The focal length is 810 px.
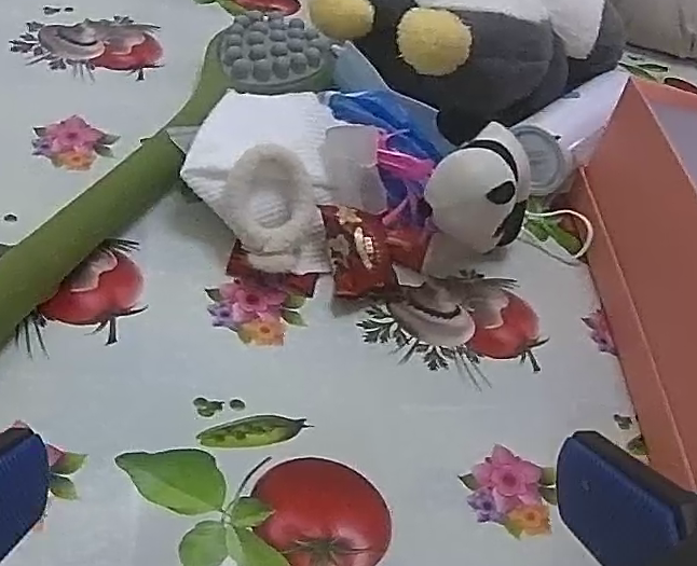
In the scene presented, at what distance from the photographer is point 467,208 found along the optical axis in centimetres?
47.9

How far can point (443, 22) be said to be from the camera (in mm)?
564

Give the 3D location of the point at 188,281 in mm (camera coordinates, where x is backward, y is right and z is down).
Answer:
(-467, -93, 0)

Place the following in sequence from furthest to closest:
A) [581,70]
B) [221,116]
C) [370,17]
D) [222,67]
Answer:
[581,70] → [370,17] → [222,67] → [221,116]

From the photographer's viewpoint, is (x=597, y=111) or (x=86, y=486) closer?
(x=86, y=486)

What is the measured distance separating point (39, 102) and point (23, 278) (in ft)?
0.65

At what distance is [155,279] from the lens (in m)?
0.46

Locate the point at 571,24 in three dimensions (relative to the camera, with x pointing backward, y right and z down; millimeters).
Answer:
(-684, 203, -231)

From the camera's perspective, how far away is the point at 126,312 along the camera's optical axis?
0.44 m

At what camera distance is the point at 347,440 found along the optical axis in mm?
417

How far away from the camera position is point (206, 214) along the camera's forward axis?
1.684 feet

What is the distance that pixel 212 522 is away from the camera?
360mm

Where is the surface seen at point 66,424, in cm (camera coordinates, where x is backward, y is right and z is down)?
(-37.4, -13.7, 7.0)

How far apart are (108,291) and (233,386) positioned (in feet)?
0.30

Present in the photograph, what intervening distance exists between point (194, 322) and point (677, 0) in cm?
74.4

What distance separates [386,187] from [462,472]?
0.20 metres

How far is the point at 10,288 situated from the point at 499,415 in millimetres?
278

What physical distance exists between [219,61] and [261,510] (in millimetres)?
349

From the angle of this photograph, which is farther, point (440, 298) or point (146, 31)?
point (146, 31)

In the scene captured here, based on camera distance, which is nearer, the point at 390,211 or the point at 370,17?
the point at 390,211

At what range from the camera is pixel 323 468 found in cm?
39.9

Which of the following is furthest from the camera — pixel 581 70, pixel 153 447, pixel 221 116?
pixel 581 70

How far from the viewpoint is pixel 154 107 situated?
0.58 metres
